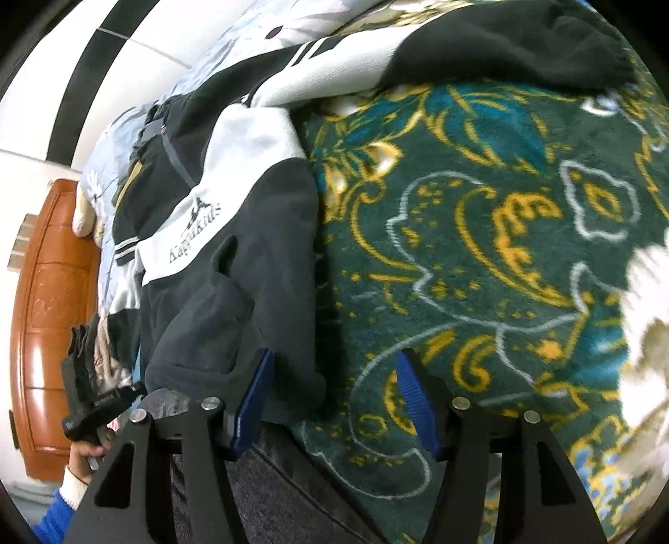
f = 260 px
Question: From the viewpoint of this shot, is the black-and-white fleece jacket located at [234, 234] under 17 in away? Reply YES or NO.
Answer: YES.

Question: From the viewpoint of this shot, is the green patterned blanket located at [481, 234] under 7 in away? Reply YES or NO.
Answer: YES.

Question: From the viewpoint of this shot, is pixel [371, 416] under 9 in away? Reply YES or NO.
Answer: YES.

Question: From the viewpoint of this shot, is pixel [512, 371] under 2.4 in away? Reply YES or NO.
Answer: NO.

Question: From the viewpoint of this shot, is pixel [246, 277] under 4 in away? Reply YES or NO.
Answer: NO.

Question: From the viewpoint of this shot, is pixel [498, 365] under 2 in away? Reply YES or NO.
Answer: NO.

